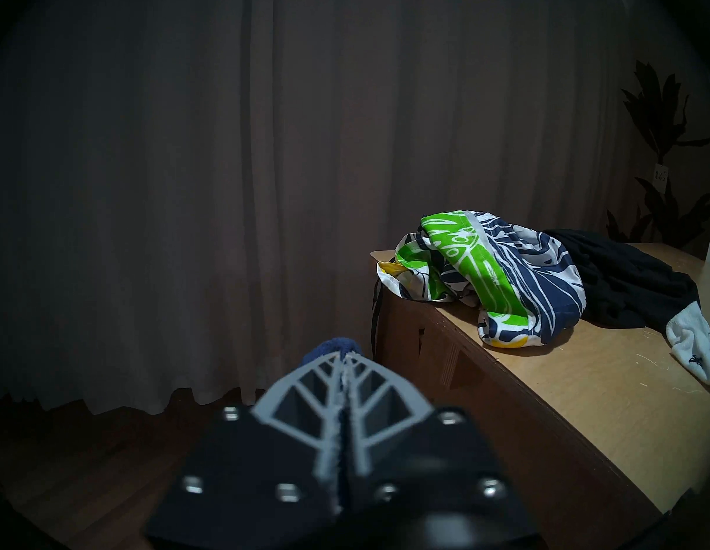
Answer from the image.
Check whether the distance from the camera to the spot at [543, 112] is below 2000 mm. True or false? True
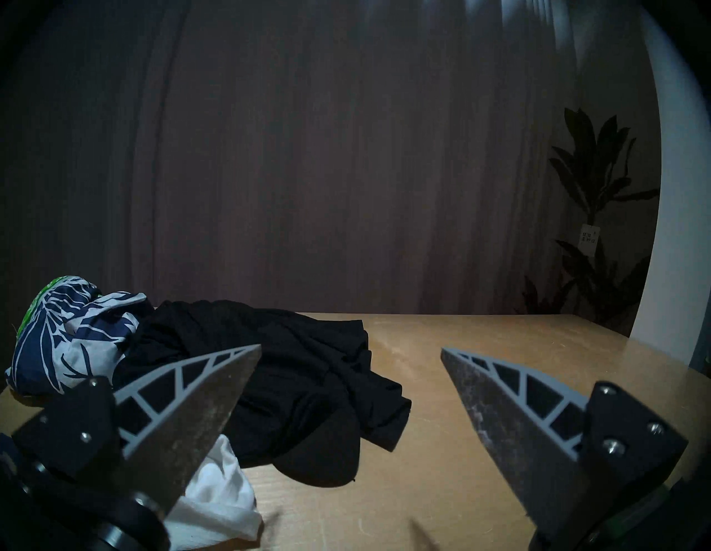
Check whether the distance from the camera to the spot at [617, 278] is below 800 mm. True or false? False
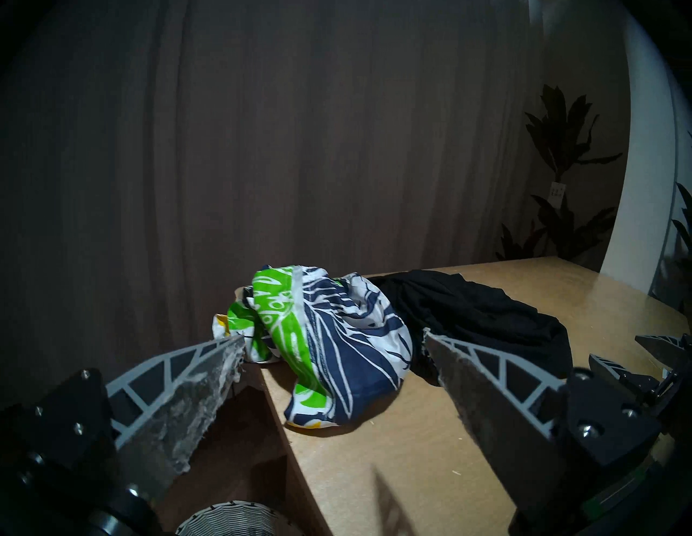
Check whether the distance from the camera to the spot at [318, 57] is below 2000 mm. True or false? True
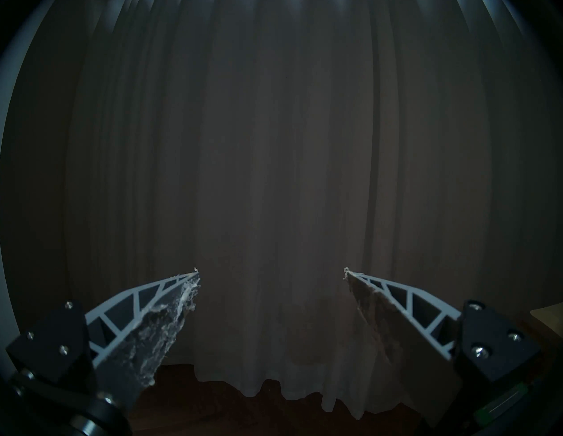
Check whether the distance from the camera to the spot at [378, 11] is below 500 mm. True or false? False
